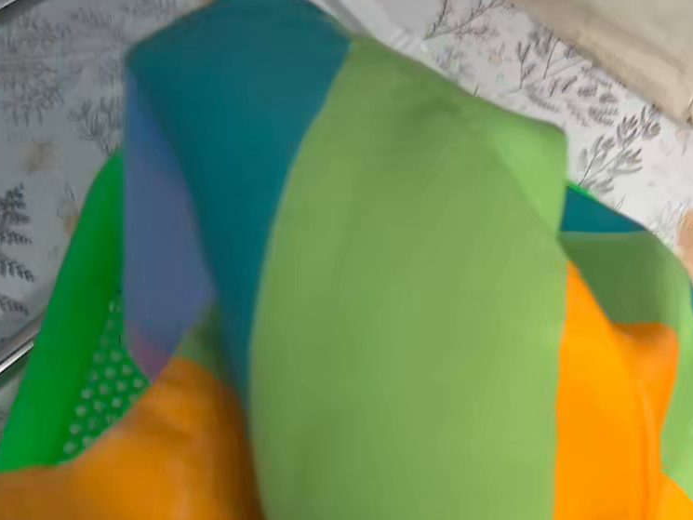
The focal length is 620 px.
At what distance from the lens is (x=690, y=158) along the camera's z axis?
423mm

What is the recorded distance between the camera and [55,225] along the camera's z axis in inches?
16.44

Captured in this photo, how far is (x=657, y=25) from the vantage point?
39.0 centimetres

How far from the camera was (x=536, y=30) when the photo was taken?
1.499ft

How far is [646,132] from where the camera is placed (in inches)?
16.94

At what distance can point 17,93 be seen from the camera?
443mm

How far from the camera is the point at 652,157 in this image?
1.392ft

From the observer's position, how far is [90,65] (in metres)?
0.449
